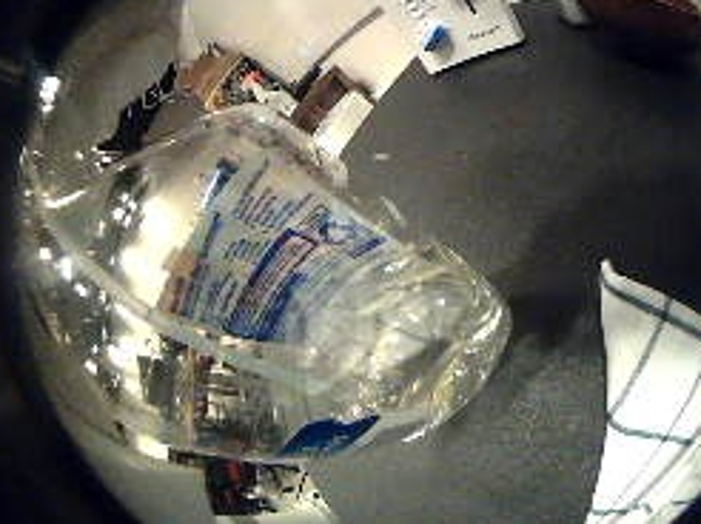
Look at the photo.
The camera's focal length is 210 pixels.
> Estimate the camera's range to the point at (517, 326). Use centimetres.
9.9 cm, roughly.
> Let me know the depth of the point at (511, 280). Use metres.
Close to 0.109 m.
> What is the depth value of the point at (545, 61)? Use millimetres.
Roughly 104 mm.
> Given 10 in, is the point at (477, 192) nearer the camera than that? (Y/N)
Y
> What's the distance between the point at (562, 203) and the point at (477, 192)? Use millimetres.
approx 68 mm
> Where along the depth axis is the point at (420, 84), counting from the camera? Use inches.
10.6 in.
